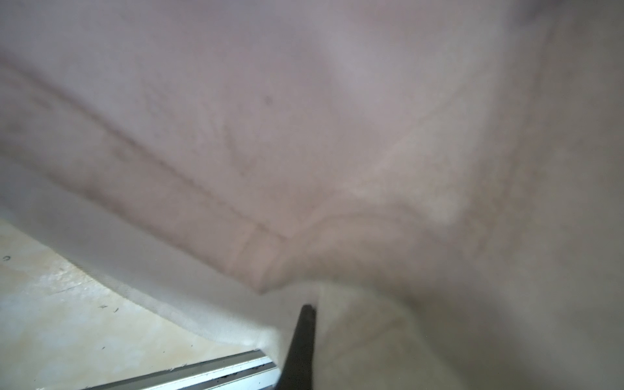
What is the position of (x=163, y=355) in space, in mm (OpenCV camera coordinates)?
(-136, 138, 197)

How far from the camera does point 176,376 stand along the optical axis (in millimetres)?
207

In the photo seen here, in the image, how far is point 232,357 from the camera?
24.1 centimetres

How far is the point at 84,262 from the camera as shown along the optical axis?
0.14 meters

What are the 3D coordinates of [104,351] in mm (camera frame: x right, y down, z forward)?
(-163, 117, 170)

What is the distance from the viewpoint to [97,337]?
0.547ft

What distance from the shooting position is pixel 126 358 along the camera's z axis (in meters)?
0.18

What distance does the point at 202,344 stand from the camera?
0.22 m

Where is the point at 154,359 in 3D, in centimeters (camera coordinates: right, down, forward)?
(-14.1, 13.9, 19.3)

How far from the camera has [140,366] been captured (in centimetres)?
18.7

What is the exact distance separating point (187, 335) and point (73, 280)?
101 millimetres

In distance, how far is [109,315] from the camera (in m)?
0.17

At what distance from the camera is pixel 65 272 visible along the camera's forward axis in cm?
15.1
